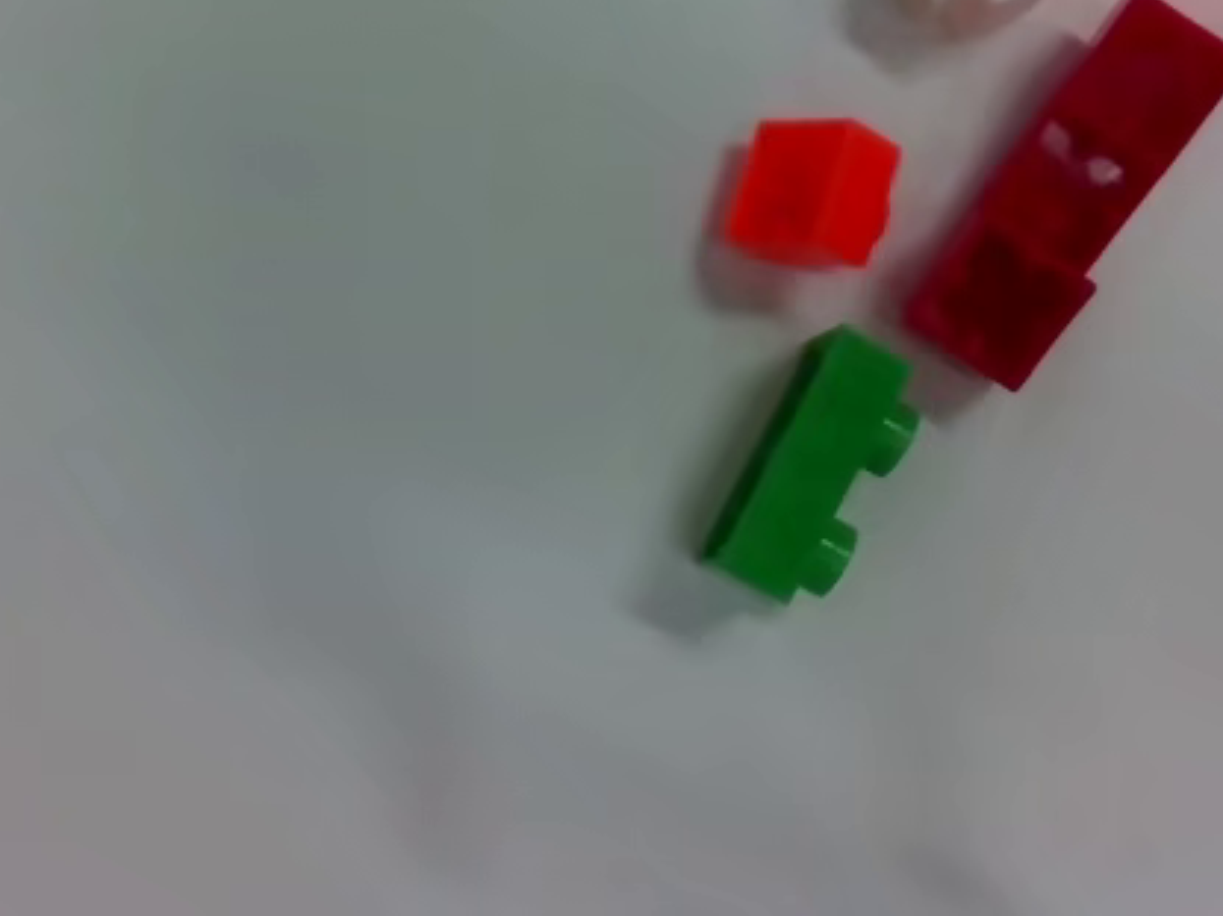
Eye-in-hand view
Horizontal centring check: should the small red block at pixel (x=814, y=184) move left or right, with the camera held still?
Left.
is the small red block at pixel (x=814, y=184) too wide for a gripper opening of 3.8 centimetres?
No.
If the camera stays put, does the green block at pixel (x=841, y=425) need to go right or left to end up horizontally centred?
Left.
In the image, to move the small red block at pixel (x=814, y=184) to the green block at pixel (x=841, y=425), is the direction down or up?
Down.
